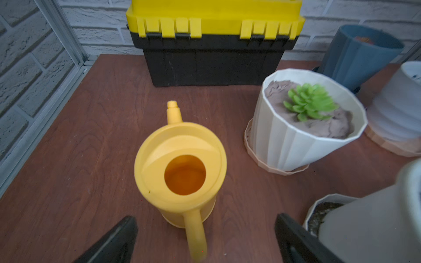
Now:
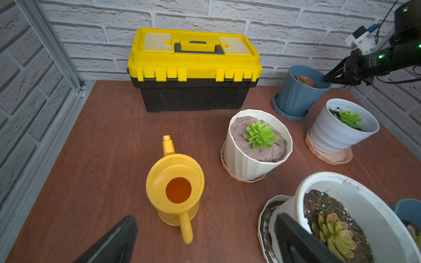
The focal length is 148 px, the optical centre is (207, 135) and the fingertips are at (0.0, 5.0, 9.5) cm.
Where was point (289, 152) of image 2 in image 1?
[362, 126]
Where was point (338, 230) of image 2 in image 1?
out of view
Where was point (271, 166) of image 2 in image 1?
[333, 145]
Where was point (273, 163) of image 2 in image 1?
[338, 141]
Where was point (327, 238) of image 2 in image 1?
out of view
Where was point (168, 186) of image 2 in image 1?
[168, 167]
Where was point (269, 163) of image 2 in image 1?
[331, 140]
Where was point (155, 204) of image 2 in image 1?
[145, 193]
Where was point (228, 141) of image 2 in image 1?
[258, 115]
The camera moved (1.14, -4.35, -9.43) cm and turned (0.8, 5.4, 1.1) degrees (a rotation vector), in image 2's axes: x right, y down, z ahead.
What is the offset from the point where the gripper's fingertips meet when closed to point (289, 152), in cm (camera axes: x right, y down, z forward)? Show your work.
In image 1: (362, 126)
Lens distortion: small
Without the rotation = (362, 126) rotated by (-0.8, -5.4, -1.1) degrees = (335, 126)
Parallax in x = 335 - 289 = 46 px
Pixels from centre = 335 - 207 = 128 px
Depth = (focal length × move right - pixels from centre × move ahead) / parallax = (148 × 1.14 - 128 × (-9.43)) / 46 = (168.72 - (-1207.04)) / 46 = 1375.76 / 46 = 29.9 cm
Right of the camera ≈ 16.7 cm
Down from the camera ≈ 3.2 cm
From the fingertips = (right, down, depth) - fingertips = (16.7, 3.2, 29.9) - (0.0, 5.0, 9.5) = (16.7, -1.8, 20.4) cm
Between the fingers? no
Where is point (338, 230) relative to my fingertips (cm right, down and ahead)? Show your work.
In image 1: out of view, so can't triangulate
Estimated depth ≈ 23.0 cm
Right of the camera ≈ 20.4 cm
Down from the camera ≈ 13.9 cm
From the fingertips = (right, down, depth) - fingertips = (20.4, 13.9, 23.0) - (0.0, 5.0, 9.5) = (20.4, 8.9, 13.5) cm
Between the fingers? no
